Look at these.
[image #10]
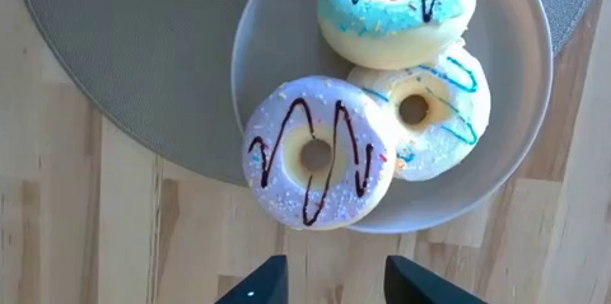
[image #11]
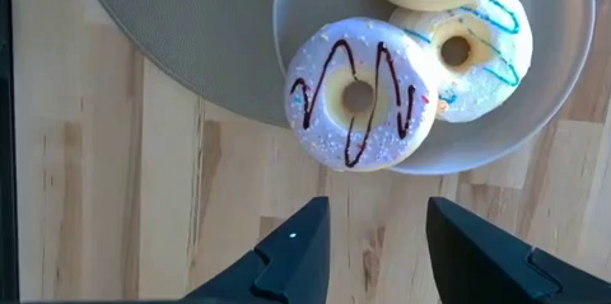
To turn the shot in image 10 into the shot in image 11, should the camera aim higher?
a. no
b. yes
a.
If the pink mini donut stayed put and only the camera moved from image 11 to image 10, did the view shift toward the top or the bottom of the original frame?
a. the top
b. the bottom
a.
